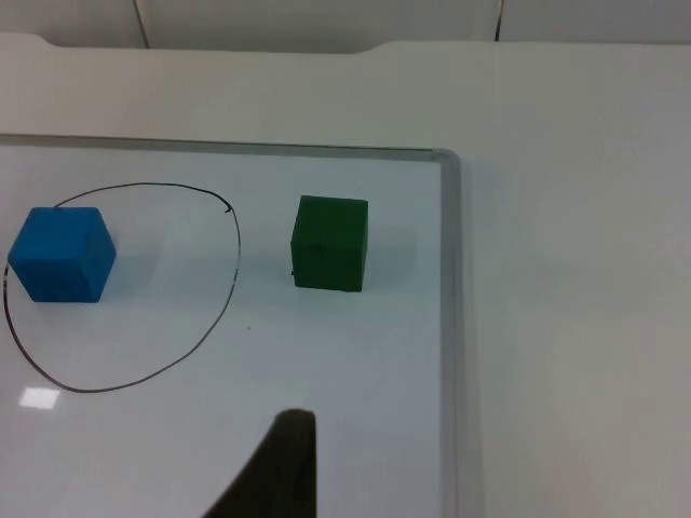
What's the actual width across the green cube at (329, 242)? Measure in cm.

5.1 cm

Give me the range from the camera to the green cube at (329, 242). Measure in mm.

449 mm

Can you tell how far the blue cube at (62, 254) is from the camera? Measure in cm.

45.0 cm

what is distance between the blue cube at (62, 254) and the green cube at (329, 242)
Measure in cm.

18.2 cm

